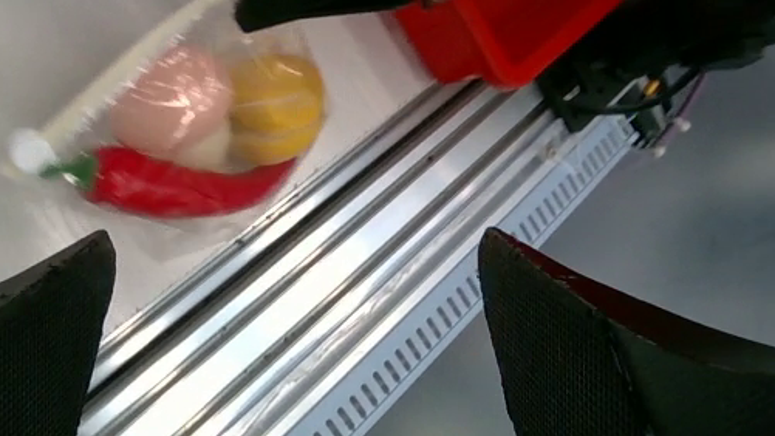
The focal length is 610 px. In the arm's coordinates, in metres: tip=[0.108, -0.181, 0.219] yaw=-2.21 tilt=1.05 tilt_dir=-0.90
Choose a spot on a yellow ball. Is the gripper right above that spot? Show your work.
Yellow ball: pixel (277, 88)
Going straight down, the gripper lands at: (142, 241)
Error right in the image ≈ 0.047 m
Error up in the image ≈ 0.072 m
Image right, in the arm's axes = (cos(yaw), sin(yaw)) = (cos(-2.21), sin(-2.21)) = (-0.597, -0.803)
Image up, in the arm's axes = (-sin(yaw), cos(yaw)) = (0.803, -0.597)
Move = error right × image right + error up × image up = 0.047 × (-0.597, -0.803) + 0.072 × (0.803, -0.597) = (0.030, -0.081) m
Target = tip + move = (0.108, -0.181) + (0.030, -0.081) = (0.138, -0.262) m
Length of the move = √(0.030² + (-0.081)²) = 0.086 m
Lined up (within 0.02 m)? 0.086 ≥ 0.02, so no
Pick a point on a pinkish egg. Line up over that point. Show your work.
Pinkish egg: pixel (178, 101)
Going straight down, the gripper lands at: (142, 241)
Error right in the image ≈ -0.001 m
Error up in the image ≈ 0.063 m
Image right, in the arm's axes = (cos(yaw), sin(yaw)) = (cos(-2.21), sin(-2.21)) = (-0.597, -0.803)
Image up, in the arm's axes = (-sin(yaw), cos(yaw)) = (0.803, -0.597)
Move = error right × image right + error up × image up = -0.001 × (-0.597, -0.803) + 0.063 × (0.803, -0.597) = (0.051, -0.037) m
Target = tip + move = (0.108, -0.181) + (0.051, -0.037) = (0.159, -0.218) m
Length of the move = √(0.051² + (-0.037)²) = 0.063 m
Already lined up (within 0.02 m)? 0.063 ≥ 0.02, so no
